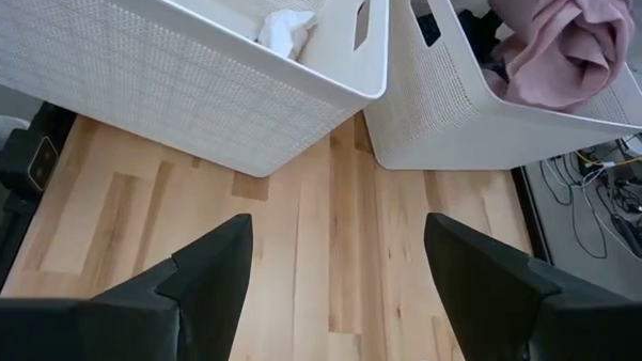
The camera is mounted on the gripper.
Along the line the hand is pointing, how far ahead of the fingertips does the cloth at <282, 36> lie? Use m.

Close to 0.414 m.

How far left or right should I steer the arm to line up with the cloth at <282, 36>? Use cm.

Approximately 4.1 cm to the left.

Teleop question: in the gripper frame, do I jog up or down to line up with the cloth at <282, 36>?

Shift up.

